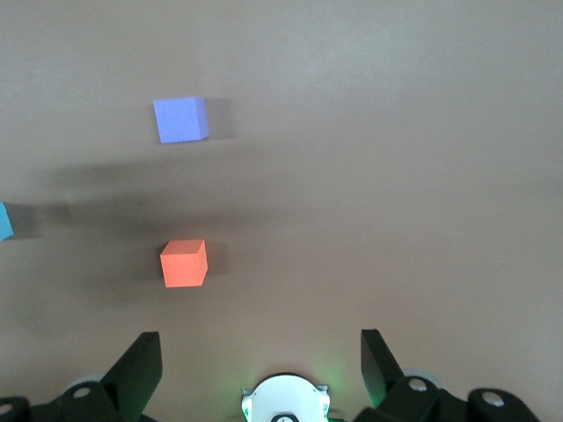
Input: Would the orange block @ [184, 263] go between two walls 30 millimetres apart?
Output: No.
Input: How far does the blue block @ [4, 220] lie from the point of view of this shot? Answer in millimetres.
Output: Around 584 millimetres.
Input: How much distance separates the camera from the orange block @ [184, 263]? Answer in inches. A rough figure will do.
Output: Around 22 inches.
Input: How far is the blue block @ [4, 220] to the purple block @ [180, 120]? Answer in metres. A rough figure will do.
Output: Around 0.38 metres.
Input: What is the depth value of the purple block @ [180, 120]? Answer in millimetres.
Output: Around 481 millimetres.
